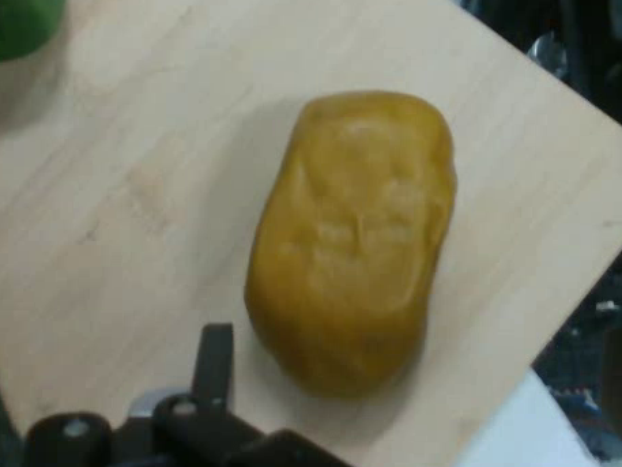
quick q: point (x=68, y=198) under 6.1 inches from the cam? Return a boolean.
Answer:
false
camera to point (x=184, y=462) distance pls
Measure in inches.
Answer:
4.8 inches
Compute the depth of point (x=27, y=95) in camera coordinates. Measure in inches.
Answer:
11.2 inches
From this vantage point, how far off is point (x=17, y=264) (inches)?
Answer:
10.8 inches
